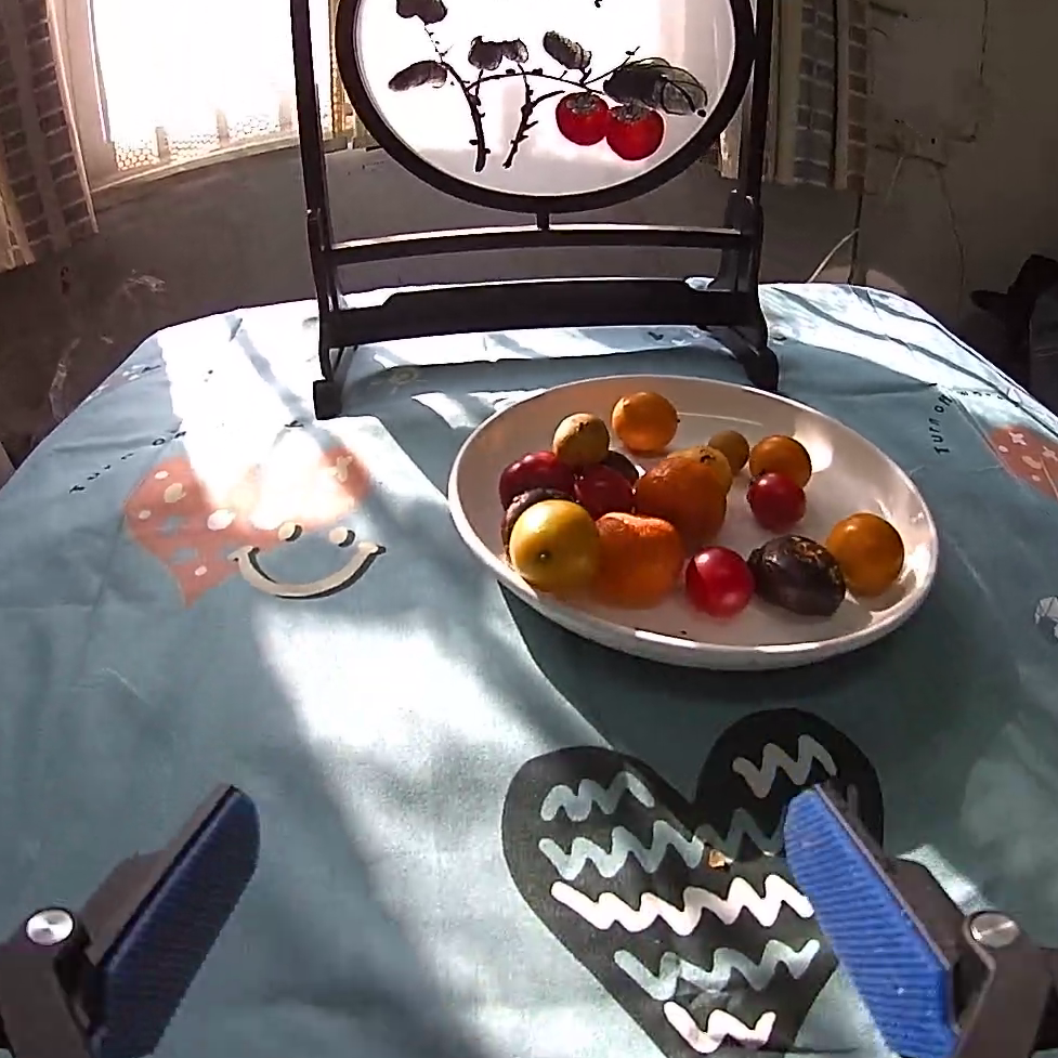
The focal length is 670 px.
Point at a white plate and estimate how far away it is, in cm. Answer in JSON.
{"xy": [853, 472], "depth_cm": 37.1}
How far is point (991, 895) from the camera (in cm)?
19.2
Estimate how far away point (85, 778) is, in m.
0.237
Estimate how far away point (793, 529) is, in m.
0.349
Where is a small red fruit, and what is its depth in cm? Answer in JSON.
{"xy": [534, 472], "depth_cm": 32.4}
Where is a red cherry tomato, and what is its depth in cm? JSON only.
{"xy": [721, 585], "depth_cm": 28.0}
